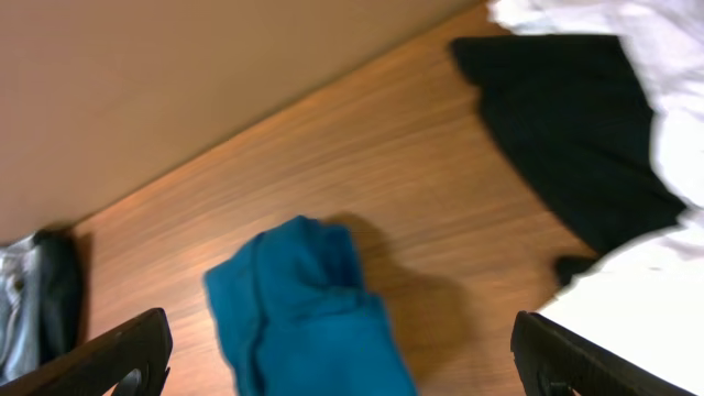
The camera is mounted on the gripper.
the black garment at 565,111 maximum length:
20.6 cm
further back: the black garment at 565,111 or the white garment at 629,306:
the black garment
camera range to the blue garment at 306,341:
30.2 cm
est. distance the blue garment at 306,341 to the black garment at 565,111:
30.8 cm
